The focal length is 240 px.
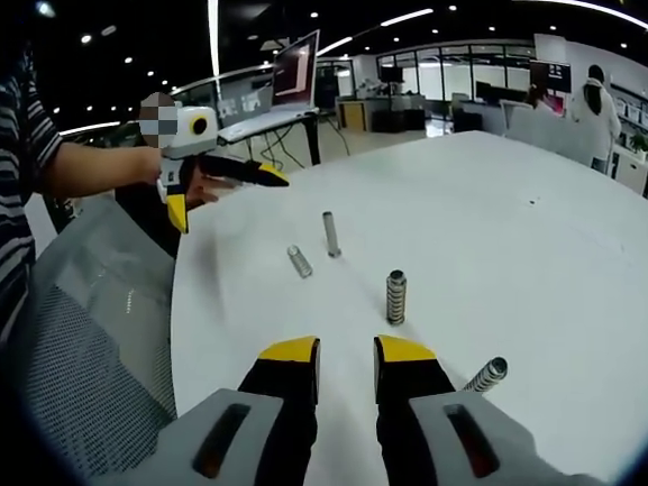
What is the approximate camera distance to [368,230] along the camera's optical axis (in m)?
0.330

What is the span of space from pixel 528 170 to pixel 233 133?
0.816 metres

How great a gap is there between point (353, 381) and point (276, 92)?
2.928 feet

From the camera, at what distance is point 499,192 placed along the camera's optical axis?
14.33 inches

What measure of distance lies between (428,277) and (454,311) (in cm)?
5.2

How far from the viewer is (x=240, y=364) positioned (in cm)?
18.8

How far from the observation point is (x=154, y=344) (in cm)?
21.9

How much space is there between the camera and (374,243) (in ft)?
1.000

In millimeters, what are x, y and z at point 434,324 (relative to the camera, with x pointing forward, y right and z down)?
(188, 97, 74)

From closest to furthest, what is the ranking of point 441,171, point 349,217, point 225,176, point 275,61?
point 225,176 → point 349,217 → point 441,171 → point 275,61

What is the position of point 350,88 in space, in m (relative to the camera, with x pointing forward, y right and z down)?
(4.936, 0.611, -3.802)

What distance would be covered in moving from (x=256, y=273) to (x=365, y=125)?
5.114m

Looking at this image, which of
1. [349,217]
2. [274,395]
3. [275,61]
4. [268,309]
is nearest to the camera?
[274,395]

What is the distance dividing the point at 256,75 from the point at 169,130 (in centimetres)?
567.2

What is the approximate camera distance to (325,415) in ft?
0.462

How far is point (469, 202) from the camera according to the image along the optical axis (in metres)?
0.349

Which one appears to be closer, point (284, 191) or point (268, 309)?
point (268, 309)

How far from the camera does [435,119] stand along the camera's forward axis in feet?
14.340

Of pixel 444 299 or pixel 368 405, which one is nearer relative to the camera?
pixel 368 405

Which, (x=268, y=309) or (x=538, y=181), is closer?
(x=268, y=309)

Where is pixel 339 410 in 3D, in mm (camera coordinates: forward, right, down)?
(143, 9, 123)

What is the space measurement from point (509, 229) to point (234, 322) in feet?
1.250

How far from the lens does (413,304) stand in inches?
8.32
